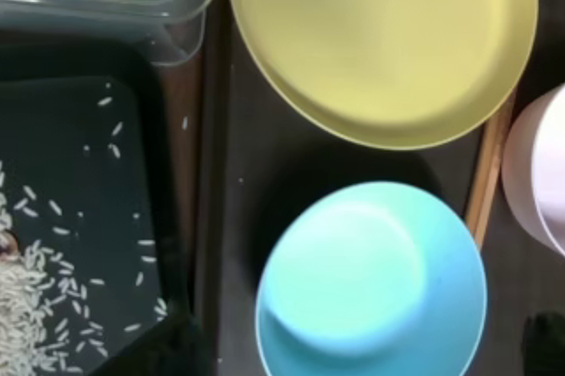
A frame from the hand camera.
Moving forward 10 centimeters along where it's aimed, does the hand stay short of the black tray at pixel x=16, y=94? Write 1 for yes and 0 for no.
1
So is the black tray at pixel x=16, y=94 left of the fingers, or right of them?
Pretty sure it's left.
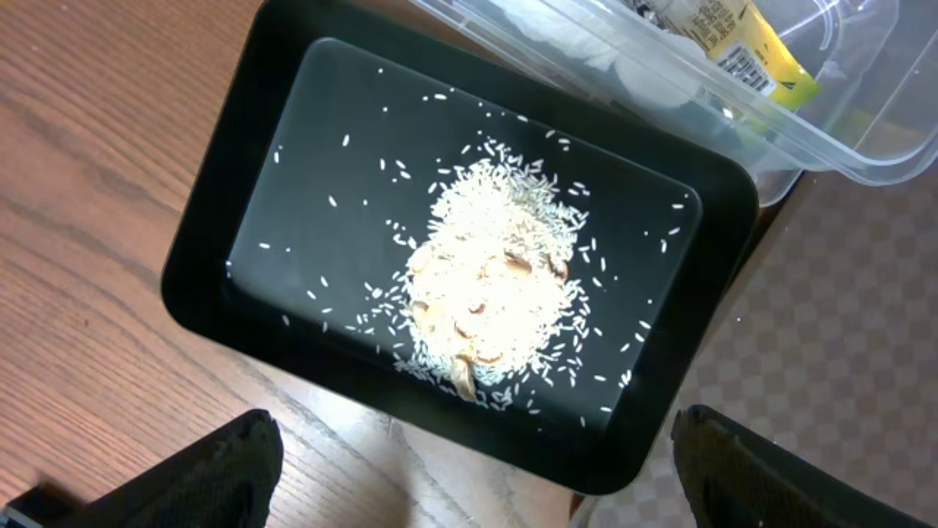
Moving forward 39 centimeters along where it's aimed, does the hand stay short of the black tray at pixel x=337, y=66? Write 1 for yes and 0 for no.
0
So is the black tray left of the fingers, or right of them?
Pretty sure it's left.
